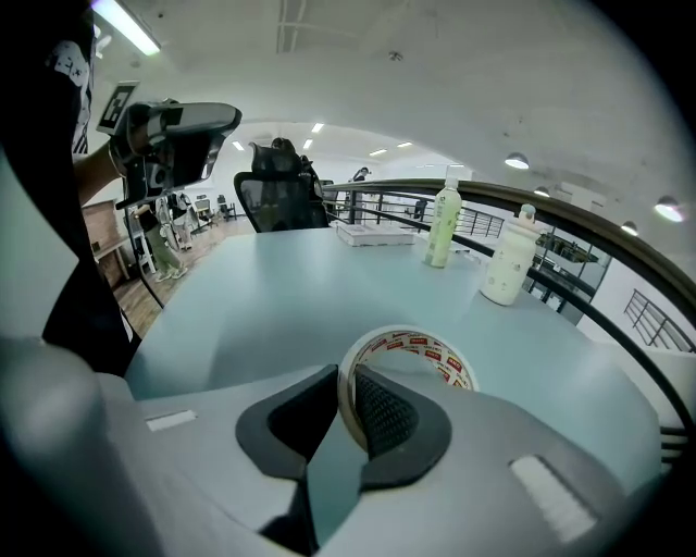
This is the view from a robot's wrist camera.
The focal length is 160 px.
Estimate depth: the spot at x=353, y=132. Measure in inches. 171.9 in.
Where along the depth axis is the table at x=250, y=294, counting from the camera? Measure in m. 0.270 m.
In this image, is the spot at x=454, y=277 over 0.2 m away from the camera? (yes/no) Yes.
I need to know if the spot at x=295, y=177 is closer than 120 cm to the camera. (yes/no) Yes.
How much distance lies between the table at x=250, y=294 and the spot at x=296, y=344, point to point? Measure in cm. 14.7 cm.
